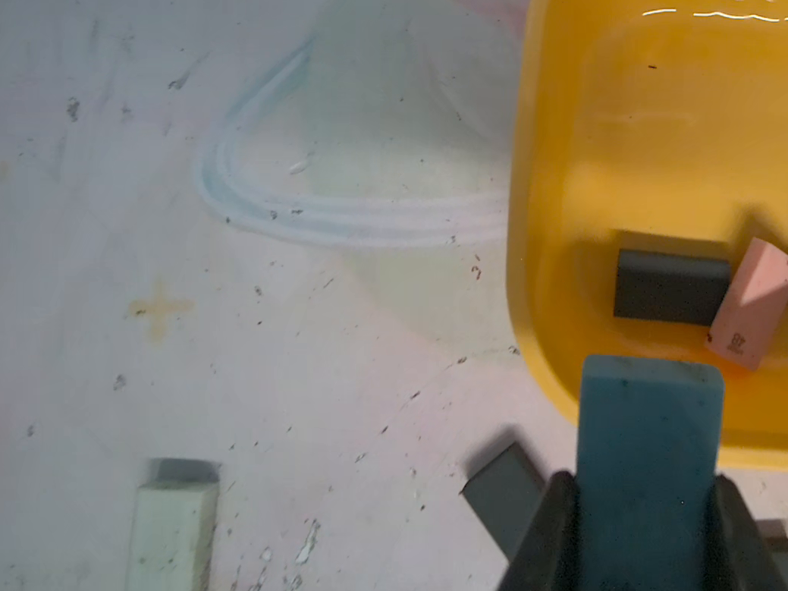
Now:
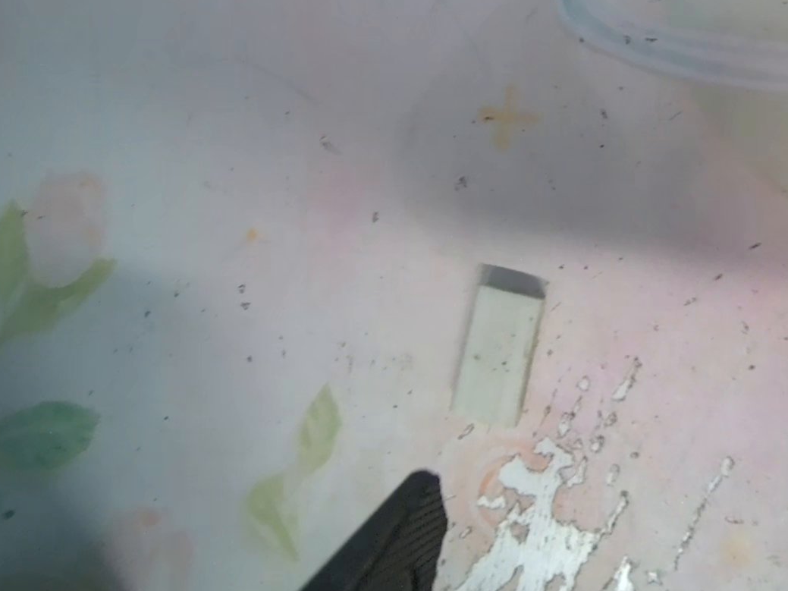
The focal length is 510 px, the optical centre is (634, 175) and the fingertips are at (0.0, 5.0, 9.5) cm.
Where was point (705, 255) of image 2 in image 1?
[370, 412]
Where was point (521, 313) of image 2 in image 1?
[184, 508]
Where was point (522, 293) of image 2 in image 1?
[188, 485]
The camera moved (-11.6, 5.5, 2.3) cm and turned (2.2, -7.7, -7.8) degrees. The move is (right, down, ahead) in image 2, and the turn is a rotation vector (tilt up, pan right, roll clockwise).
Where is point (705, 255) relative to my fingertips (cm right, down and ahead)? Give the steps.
In image 1: (370, 412)
Lens distortion: small
Without the rotation = (370, 412) rotated by (-2.2, 7.7, 7.8) degrees = (419, 389)
Disparity in x = 419 - 705 = -286 px
Pixels from centre = 419 - 634 = -215 px
Depth = (focal length * move right - pixels from centre * move ahead) / disparity = (510 * (-11.6) - (-215) * 2.3) / (-286) = (-5916 - (-494.5)) / (-286) = -5421.5 / (-286) = 19.0 cm
Right of the camera ≈ 2.6 cm
Down from the camera ≈ 2.8 cm
From the fingertips = (right, down, depth) - fingertips = (2.6, 2.8, 19.0) - (0.0, 5.0, 9.5) = (2.6, -2.2, 9.5) cm
Between the fingers? no
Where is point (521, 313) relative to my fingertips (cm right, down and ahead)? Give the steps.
In image 1: (184, 508)
Lens distortion: small
Without the rotation = (184, 508) rotated by (-2.2, 7.7, 7.8) degrees = (248, 444)
Disparity in x = 248 - 521 = -273 px
Pixels from centre = 248 - 634 = -386 px
Depth = (focal length * move right - pixels from centre * move ahead) / disparity = (510 * (-11.6) - (-386) * 2.3) / (-273) = (-5916 - (-887.8)) / (-273) = -5028.2 / (-273) = 18.4 cm
Right of the camera ≈ -4.1 cm
Down from the camera ≈ 4.6 cm
From the fingertips = (right, down, depth) - fingertips = (-4.1, 4.6, 18.4) - (0.0, 5.0, 9.5) = (-4.1, -0.4, 8.9) cm
Between the fingers? no
